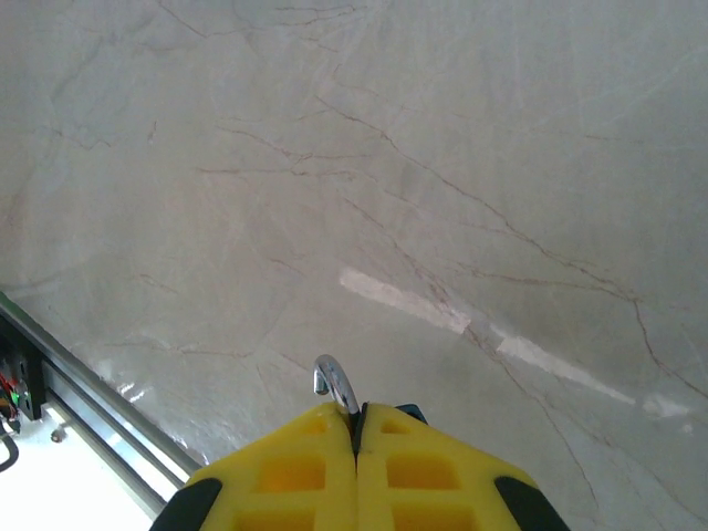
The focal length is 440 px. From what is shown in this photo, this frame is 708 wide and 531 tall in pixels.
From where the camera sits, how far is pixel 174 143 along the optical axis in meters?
0.185

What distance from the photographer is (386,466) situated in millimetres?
69

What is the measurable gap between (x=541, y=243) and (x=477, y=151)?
29 mm

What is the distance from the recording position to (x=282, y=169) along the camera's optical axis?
0.153m

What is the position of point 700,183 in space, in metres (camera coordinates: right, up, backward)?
(0.072, 0.017, -0.088)

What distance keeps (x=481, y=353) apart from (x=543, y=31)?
8.3cm

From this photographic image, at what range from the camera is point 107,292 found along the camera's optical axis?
250 mm

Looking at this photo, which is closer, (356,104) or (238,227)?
(356,104)

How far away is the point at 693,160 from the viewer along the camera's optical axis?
0.290 ft

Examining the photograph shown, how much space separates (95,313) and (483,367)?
0.791 feet

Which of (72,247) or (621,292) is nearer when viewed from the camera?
(621,292)

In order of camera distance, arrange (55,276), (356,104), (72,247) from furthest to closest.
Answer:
(55,276), (72,247), (356,104)

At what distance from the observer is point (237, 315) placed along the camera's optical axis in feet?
0.609

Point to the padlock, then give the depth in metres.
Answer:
(333,383), 0.093 metres

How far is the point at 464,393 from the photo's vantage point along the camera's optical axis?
0.130 m

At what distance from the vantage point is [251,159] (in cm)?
16.1

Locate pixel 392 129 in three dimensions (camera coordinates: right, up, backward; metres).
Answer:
(0.013, 0.040, -0.125)

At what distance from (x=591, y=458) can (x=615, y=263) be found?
52mm
